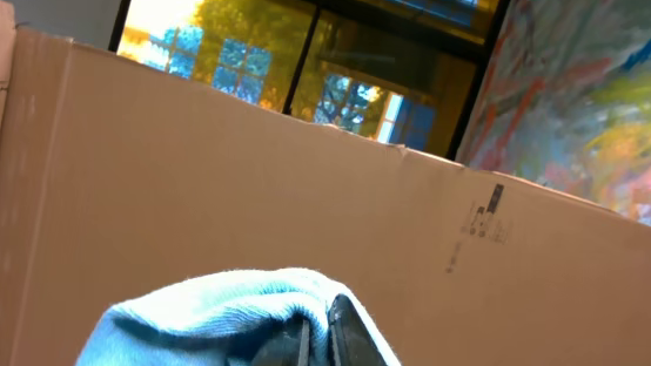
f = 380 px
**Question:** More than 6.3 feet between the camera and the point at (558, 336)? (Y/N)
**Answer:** N

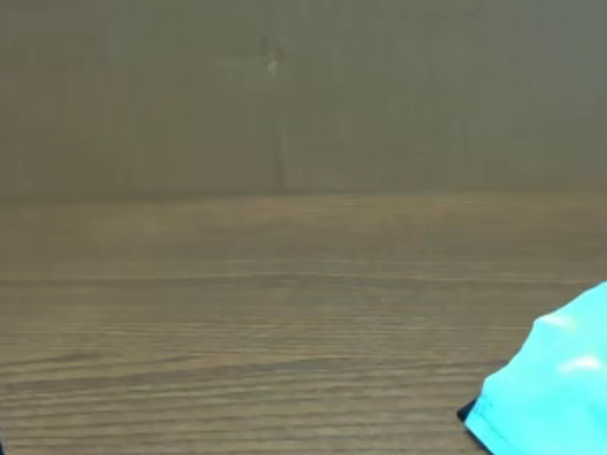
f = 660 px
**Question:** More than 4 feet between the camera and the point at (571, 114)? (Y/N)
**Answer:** N

